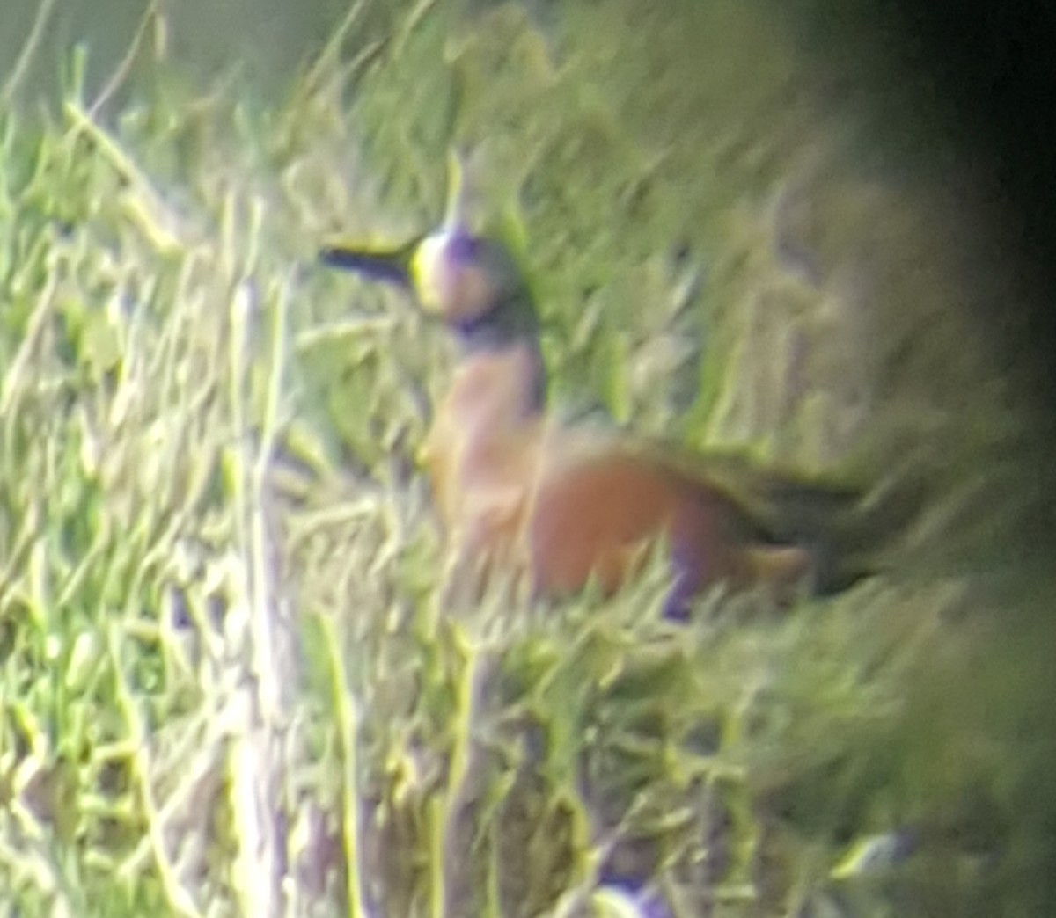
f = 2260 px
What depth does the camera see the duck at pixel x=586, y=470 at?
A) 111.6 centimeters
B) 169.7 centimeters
A)
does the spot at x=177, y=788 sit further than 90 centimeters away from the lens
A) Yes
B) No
A)
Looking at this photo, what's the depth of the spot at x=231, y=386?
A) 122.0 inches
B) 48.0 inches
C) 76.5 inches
B)
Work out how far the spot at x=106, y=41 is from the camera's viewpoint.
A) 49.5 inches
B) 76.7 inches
A)
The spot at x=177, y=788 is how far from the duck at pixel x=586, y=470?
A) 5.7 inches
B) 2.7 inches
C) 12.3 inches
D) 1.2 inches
C)
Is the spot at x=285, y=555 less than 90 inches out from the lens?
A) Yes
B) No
A)
